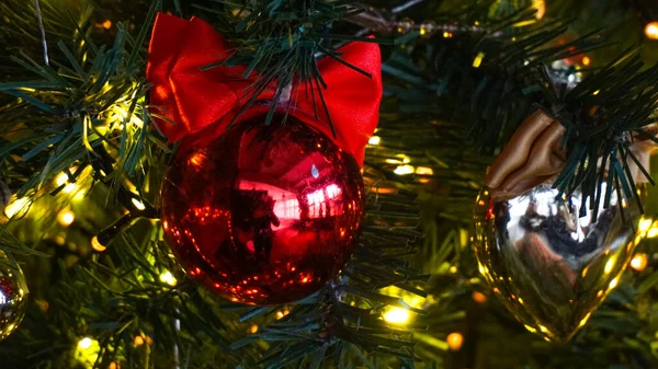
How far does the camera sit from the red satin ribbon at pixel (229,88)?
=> Roughly 16.4 in.
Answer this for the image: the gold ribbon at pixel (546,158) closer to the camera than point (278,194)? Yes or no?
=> No.
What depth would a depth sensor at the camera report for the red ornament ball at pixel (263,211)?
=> Roughly 15.7 in.
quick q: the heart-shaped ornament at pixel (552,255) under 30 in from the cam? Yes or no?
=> Yes.
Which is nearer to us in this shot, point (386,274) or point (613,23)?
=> Point (386,274).
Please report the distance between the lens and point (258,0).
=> Roughly 15.6 in.
